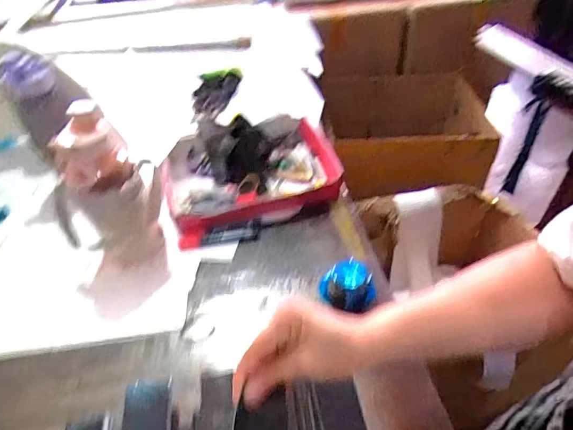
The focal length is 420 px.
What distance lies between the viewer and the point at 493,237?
4.230 feet

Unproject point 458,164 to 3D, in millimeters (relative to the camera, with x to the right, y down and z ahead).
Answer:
(571, -167, 1373)

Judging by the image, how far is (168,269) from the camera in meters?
0.670

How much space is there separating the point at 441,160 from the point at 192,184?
0.879 meters

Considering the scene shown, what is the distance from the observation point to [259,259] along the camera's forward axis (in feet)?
2.208

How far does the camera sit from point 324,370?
331 millimetres

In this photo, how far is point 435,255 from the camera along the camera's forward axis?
128.7 centimetres

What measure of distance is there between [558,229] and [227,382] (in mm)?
408

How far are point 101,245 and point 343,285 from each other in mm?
363

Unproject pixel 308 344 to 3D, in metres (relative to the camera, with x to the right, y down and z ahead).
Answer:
(0.018, 0.103, 0.331)

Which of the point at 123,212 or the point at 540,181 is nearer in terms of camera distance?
the point at 123,212

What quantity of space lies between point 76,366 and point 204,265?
0.721 feet

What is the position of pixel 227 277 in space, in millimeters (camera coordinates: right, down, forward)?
(-91, 98, 651)

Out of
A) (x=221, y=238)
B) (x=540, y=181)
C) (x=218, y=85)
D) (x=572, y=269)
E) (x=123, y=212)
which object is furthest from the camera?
(x=540, y=181)

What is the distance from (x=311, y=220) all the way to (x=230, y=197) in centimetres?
15.2

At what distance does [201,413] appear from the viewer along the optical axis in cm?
50.3

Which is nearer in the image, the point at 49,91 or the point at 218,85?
the point at 49,91

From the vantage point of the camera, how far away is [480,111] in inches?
73.96

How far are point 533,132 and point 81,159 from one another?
1191mm

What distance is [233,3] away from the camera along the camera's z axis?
1649 mm

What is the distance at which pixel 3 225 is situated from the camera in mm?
751

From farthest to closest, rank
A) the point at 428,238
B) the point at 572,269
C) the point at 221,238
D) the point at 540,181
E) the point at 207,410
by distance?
the point at 540,181
the point at 428,238
the point at 221,238
the point at 207,410
the point at 572,269

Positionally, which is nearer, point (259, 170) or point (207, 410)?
point (207, 410)
